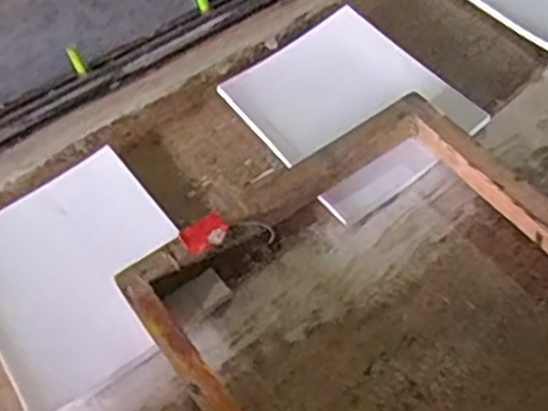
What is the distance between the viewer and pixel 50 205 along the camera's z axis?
846 mm

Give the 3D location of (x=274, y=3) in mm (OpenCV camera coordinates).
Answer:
(0, -287, 1004)

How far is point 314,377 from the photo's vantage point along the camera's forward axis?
0.689 m

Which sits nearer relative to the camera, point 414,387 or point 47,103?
point 414,387

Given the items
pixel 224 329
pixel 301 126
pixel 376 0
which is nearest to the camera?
pixel 224 329

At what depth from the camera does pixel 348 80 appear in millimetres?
900

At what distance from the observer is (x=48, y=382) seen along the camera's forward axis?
0.715m

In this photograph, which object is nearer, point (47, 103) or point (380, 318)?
point (380, 318)

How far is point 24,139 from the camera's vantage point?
0.931m

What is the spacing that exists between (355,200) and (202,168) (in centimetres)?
19.6

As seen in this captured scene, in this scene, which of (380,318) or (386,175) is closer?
(380,318)

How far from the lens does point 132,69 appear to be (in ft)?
3.150

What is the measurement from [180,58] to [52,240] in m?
0.319

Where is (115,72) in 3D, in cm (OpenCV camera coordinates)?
(-20.7, -17.5, 95.5)

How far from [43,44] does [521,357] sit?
947mm

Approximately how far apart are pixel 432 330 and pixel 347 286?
0.334 feet

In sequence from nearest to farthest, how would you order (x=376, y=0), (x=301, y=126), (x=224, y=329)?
(x=224, y=329) < (x=301, y=126) < (x=376, y=0)

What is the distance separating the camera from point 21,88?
1262 mm

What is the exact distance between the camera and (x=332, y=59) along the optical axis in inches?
36.15

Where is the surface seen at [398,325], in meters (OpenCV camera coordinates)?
(0.124, 0.120, 0.703)

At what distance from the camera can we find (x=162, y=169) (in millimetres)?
871

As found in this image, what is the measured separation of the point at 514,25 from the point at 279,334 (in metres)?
0.521

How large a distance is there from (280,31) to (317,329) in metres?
0.454
